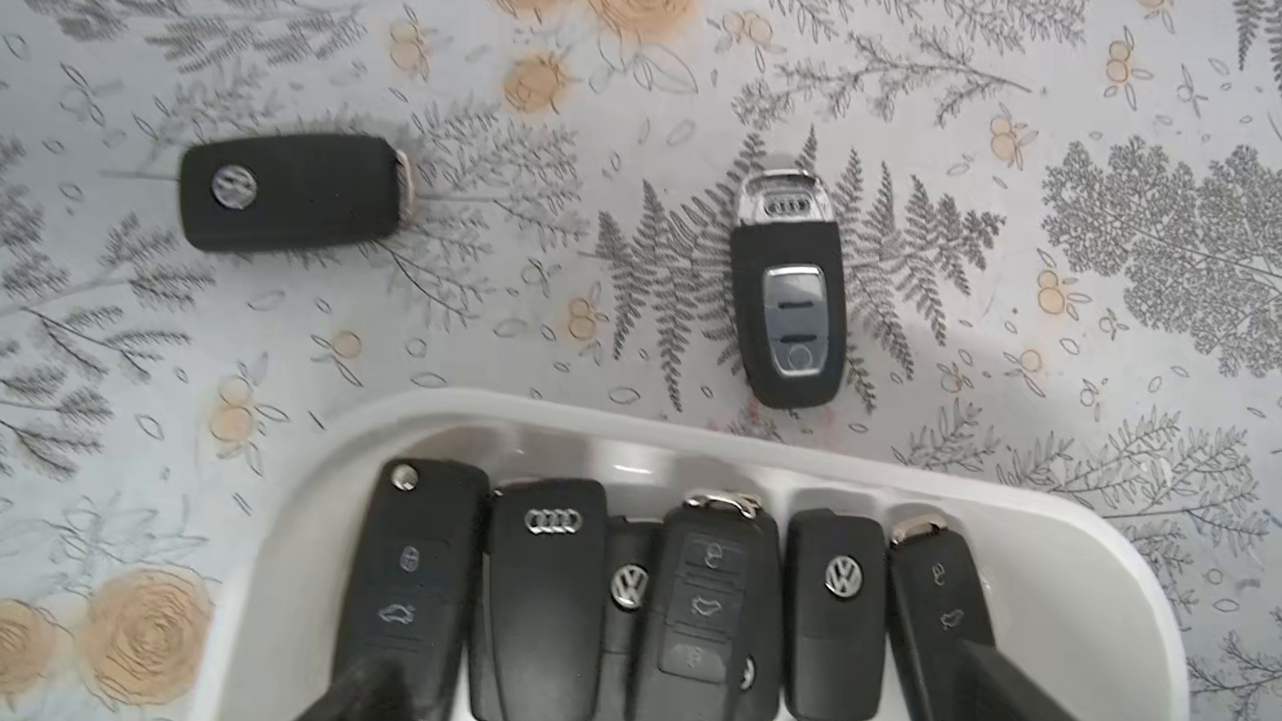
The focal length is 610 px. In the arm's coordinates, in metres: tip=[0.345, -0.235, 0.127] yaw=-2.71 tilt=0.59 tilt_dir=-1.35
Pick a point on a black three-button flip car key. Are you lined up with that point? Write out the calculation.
Black three-button flip car key: at (705, 611)
Going straight down, the gripper lands at: (625, 533)
Error right in the image ≈ 0.024 m
Error up in the image ≈ -0.022 m
Image right, in the arm's axes = (cos(yaw), sin(yaw)) = (cos(-2.71), sin(-2.71)) = (-0.908, -0.418)
Image up, in the arm's axes = (-sin(yaw), cos(yaw)) = (0.418, -0.908)
Move = error right × image right + error up × image up = 0.024 × (-0.908, -0.418) + (-0.022) × (0.418, -0.908) = (-0.031, 0.010) m
New position = tip + move = (0.345, -0.235) + (-0.031, 0.010) = (0.314, -0.225) m
Distance to move = √((-0.031)² + 0.010²) = 0.033 m
Lined up (within 0.02 m)? 0.033 ≥ 0.02, so no
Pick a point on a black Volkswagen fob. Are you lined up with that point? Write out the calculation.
Black Volkswagen fob: at (290, 192)
Going straight down, the gripper lands at: (625, 533)
Error right in the image ≈ -0.107 m
Error up in the image ≈ 0.102 m
Image right, in the arm's axes = (cos(yaw), sin(yaw)) = (cos(-2.71), sin(-2.71)) = (-0.908, -0.418)
Image up, in the arm's axes = (-sin(yaw), cos(yaw)) = (0.418, -0.908)
Move = error right × image right + error up × image up = -0.107 × (-0.908, -0.418) + 0.102 × (0.418, -0.908) = (0.140, -0.048) m
New position = tip + move = (0.345, -0.235) + (0.140, -0.048) = (0.485, -0.283) m
Distance to move = √(0.140² + (-0.048)²) = 0.148 m
Lined up (within 0.02 m)? 0.148 ≥ 0.02, so no
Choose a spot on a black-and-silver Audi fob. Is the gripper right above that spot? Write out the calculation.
Black-and-silver Audi fob: at (790, 290)
Going straight down, the gripper lands at: (625, 533)
Error right in the image ≈ 0.057 m
Error up in the image ≈ 0.075 m
Image right, in the arm's axes = (cos(yaw), sin(yaw)) = (cos(-2.71), sin(-2.71)) = (-0.908, -0.418)
Image up, in the arm's axes = (-sin(yaw), cos(yaw)) = (0.418, -0.908)
Move = error right × image right + error up × image up = 0.057 × (-0.908, -0.418) + 0.075 × (0.418, -0.908) = (-0.020, -0.092) m
New position = tip + move = (0.345, -0.235) + (-0.020, -0.092) = (0.325, -0.327) m
Distance to move = √((-0.020)² + (-0.092)²) = 0.094 m
Lined up (within 0.02 m)? 0.094 ≥ 0.02, so no
